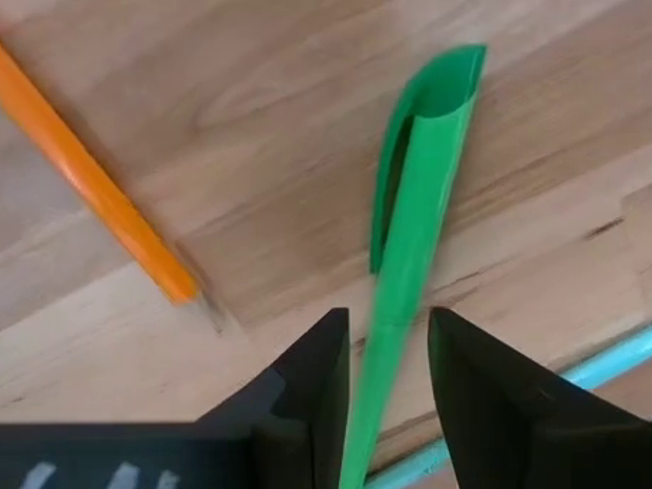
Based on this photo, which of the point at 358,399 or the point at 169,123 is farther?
the point at 358,399

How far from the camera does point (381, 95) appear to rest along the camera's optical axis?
100mm

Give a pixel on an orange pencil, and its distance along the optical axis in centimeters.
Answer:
[57, 137], 9.8 centimeters

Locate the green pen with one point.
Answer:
(421, 190)

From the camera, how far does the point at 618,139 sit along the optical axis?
10.6 centimetres

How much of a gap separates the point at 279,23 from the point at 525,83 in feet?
0.178

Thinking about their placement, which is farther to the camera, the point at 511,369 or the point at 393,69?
the point at 393,69

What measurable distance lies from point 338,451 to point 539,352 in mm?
83

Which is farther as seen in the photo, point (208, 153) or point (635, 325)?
point (635, 325)

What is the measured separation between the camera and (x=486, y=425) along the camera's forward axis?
7.0 cm

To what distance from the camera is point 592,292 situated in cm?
12.8

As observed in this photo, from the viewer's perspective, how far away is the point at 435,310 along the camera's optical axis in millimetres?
103

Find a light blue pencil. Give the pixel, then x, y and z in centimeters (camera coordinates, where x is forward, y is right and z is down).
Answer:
(642, 348), at (13.1, 9.4, 3.1)

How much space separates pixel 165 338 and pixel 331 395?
0.076 meters

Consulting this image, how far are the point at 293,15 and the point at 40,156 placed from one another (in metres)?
0.064

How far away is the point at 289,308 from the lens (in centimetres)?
12.7

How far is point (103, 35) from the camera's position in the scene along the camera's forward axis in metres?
0.093

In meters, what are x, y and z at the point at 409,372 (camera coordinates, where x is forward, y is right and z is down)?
(0.140, 0.026, 0.039)

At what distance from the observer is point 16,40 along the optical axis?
9.3 centimetres

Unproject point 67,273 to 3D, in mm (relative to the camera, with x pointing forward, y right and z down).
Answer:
(120, -65, 7)
